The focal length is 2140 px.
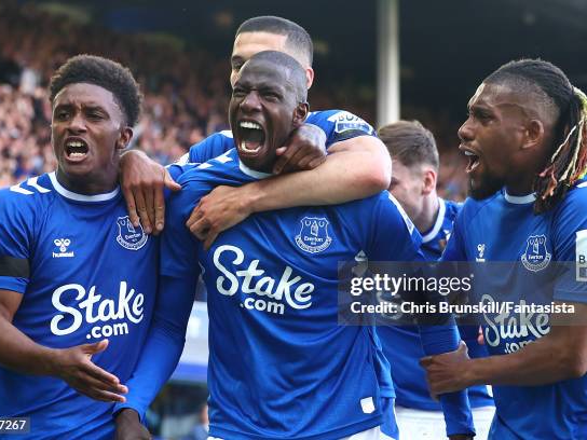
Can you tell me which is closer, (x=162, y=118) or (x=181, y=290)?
(x=181, y=290)

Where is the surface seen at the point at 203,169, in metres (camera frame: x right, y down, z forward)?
(-0.36, -0.20, 8.64)

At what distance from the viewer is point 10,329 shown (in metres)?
7.90

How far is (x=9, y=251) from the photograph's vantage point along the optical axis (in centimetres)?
809

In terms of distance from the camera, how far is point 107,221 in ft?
28.2

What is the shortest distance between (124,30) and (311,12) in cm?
566

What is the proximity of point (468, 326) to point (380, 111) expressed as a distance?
3439 cm

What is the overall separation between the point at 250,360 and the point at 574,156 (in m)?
1.43

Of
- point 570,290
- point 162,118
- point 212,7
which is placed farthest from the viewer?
point 212,7

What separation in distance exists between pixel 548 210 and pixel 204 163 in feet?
5.15

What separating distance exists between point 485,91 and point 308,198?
2.93ft

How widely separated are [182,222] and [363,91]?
51129 millimetres

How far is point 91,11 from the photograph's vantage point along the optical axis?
47345 mm

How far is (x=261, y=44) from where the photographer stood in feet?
31.6

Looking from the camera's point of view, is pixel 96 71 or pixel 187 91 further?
pixel 187 91

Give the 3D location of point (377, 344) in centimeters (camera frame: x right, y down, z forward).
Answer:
(33, 49, 849)

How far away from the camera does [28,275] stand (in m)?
8.16

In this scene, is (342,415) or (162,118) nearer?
(342,415)

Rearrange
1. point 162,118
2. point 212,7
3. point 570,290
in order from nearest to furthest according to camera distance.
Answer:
point 570,290 < point 162,118 < point 212,7

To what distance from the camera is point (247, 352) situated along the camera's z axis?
316 inches

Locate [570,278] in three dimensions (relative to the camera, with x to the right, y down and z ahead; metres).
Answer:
(0.99, 0.21, 7.68)

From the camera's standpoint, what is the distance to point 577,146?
805 centimetres

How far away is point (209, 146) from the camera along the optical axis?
382 inches
